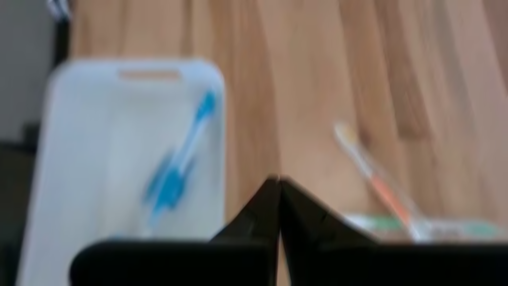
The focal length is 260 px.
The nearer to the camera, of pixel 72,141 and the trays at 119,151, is pixel 72,141.
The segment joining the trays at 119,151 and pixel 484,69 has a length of 41.8 cm.
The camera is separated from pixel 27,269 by 17.9 cm.
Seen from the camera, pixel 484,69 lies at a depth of 29.4 cm.
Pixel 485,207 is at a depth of 26.4 cm.
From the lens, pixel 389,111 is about 28.4 cm away.
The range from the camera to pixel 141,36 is 30.2 cm.
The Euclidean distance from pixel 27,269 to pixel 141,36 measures 24.9 cm.
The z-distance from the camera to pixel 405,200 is 26.5 cm.
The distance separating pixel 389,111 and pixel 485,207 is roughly 13.8 cm.
